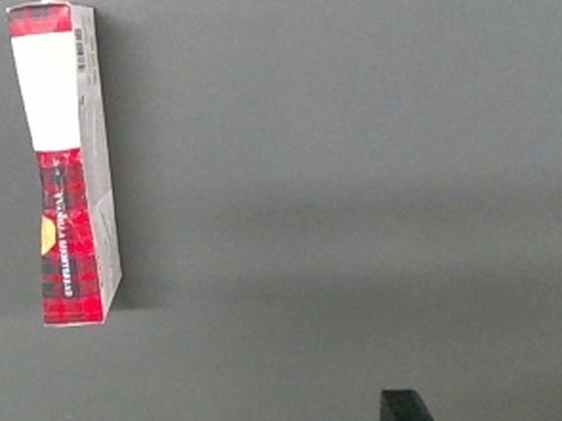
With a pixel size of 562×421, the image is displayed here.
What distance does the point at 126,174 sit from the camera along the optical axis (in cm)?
52.4

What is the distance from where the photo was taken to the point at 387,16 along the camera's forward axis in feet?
1.680

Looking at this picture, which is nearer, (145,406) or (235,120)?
(235,120)

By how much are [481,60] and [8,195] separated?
350 millimetres

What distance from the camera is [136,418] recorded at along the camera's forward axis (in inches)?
22.70

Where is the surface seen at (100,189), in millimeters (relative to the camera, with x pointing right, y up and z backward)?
(-118, 14, -475)

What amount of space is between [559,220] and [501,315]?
8.3 cm

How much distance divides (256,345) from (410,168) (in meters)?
0.176

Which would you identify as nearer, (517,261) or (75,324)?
(75,324)

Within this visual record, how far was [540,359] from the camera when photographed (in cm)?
59.4

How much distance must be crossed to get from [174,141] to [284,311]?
15.3 centimetres

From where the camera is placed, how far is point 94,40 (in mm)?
486

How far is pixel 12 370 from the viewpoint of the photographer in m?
0.555

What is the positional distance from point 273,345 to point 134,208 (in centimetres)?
15.0

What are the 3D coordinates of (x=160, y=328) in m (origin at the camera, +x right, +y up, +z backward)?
(-0.091, -0.089, -0.558)

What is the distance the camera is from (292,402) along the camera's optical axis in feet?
1.923

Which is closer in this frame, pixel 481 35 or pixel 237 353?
pixel 481 35

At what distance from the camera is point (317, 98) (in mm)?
523

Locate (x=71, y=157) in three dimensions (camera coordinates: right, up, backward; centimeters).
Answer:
(-12.7, 3.2, -43.7)

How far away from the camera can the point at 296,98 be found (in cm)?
52.1

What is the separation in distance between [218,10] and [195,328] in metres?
0.235
